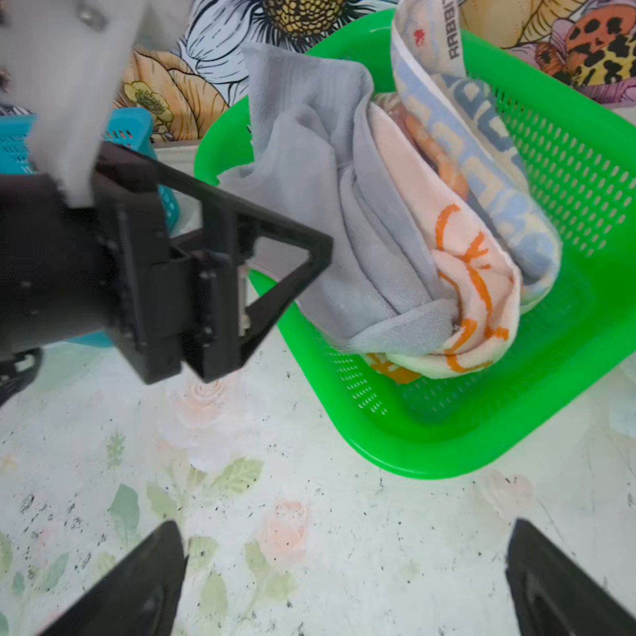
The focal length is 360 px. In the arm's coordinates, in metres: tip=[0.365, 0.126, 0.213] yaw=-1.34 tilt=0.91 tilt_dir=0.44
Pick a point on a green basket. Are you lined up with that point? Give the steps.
Green basket: at (635, 208)
Where the gripper would land, going straight down: (408, 516)
Error right in the picture ≈ 0.175 m
Error up in the picture ≈ 0.181 m
Picture right, in the arm's axes = (cos(yaw), sin(yaw)) = (cos(-1.34), sin(-1.34)) = (0.229, -0.973)
Picture up, in the arm's axes = (-sin(yaw), cos(yaw)) = (0.973, 0.229)
Move = error right × picture right + error up × picture up = 0.175 × (0.229, -0.973) + 0.181 × (0.973, 0.229) = (0.216, -0.129) m
New position = tip + move = (0.365, 0.126) + (0.216, -0.129) = (0.581, -0.003) m
Distance to move = √(0.216² + (-0.129)²) = 0.252 m
Lined up (within 0.02 m)? 0.252 ≥ 0.02, so no
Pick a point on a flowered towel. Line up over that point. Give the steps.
Flowered towel: at (448, 100)
Where the gripper would land, going straight down: (408, 516)
Error right in the picture ≈ 0.062 m
Error up in the picture ≈ 0.277 m
Picture right, in the arm's axes = (cos(yaw), sin(yaw)) = (cos(-1.34), sin(-1.34)) = (0.229, -0.973)
Picture up, in the arm's axes = (-sin(yaw), cos(yaw)) = (0.973, 0.229)
Move = error right × picture right + error up × picture up = 0.062 × (0.229, -0.973) + 0.277 × (0.973, 0.229) = (0.284, 0.003) m
New position = tip + move = (0.365, 0.126) + (0.284, 0.003) = (0.649, 0.129) m
Distance to move = √(0.284² + 0.003²) = 0.284 m
Lined up to begin with (within 0.02 m)? 0.284 ≥ 0.02, so no
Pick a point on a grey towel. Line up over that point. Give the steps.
Grey towel: at (380, 306)
Where the gripper would land, going straight down: (408, 516)
Error right in the picture ≈ -0.001 m
Error up in the picture ≈ 0.126 m
Picture right, in the arm's axes = (cos(yaw), sin(yaw)) = (cos(-1.34), sin(-1.34)) = (0.229, -0.973)
Picture up, in the arm's axes = (-sin(yaw), cos(yaw)) = (0.973, 0.229)
Move = error right × picture right + error up × picture up = -0.001 × (0.229, -0.973) + 0.126 × (0.973, 0.229) = (0.122, 0.030) m
New position = tip + move = (0.365, 0.126) + (0.122, 0.030) = (0.487, 0.156) m
Distance to move = √(0.122² + 0.030²) = 0.126 m
Lined up to begin with (within 0.02 m)? 0.126 ≥ 0.02, so no
